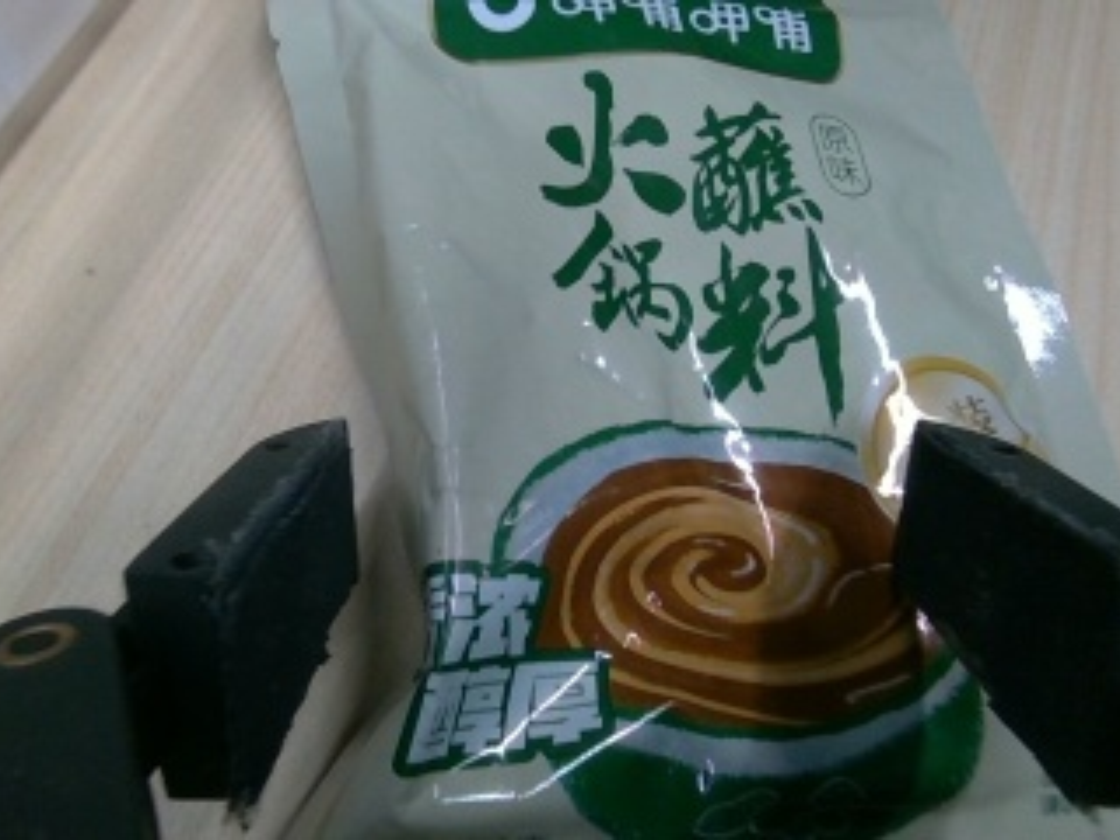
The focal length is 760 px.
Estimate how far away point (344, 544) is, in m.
0.087
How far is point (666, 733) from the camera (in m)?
0.086
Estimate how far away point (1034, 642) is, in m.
0.072
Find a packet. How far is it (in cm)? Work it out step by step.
Position in the image: (687, 267)
Endpoints: (383, 419), (1093, 419)
Size in pixels = 1093 - 383 = 710 px
True size ≈ 11.0 cm
Depth = focal length × true size / size in pixels = 760 × 11.0 / 710 = 11.8 cm
